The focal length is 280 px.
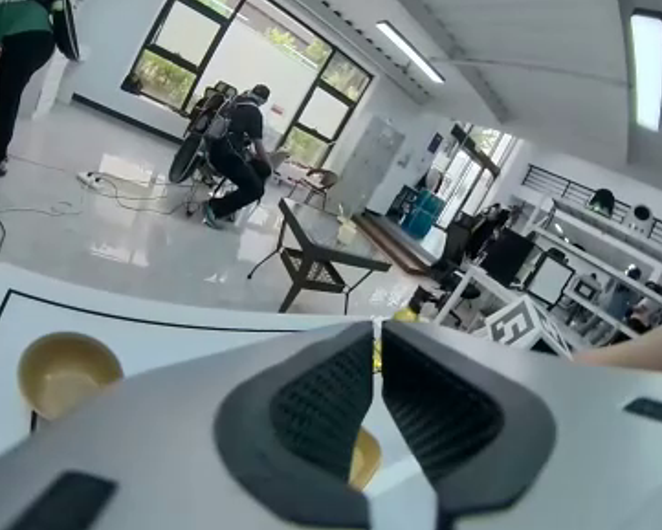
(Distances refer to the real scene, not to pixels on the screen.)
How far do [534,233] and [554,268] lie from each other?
655 mm

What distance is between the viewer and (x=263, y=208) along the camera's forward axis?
3264mm

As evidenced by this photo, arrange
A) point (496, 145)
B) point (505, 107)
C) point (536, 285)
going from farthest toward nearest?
1. point (496, 145)
2. point (505, 107)
3. point (536, 285)

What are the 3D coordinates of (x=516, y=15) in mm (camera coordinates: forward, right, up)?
(1329, 1491, 1963)

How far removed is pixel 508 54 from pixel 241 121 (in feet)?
8.94

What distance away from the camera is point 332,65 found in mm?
3755

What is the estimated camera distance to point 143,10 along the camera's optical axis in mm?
2235

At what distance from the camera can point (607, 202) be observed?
2.11 meters

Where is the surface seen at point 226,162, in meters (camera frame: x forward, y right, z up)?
(2.153, -0.889, 0.808)

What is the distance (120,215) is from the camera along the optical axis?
174.7 cm

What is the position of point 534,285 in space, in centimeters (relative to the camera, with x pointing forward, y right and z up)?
(233.4, 195.1, -29.9)

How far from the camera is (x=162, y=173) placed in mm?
2580

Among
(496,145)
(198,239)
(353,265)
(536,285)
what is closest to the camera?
(353,265)

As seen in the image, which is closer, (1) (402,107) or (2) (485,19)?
(2) (485,19)

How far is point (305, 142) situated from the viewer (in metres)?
4.43

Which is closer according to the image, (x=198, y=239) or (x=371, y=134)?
(x=198, y=239)

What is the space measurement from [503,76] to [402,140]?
2.12 m

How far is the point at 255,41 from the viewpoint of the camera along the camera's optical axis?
317.8 centimetres

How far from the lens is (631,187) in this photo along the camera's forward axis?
11.101 feet

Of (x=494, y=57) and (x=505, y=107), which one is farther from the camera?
(x=505, y=107)

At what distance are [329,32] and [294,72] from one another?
86.5 centimetres

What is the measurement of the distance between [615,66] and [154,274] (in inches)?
143.14

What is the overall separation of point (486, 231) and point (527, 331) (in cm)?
295.3
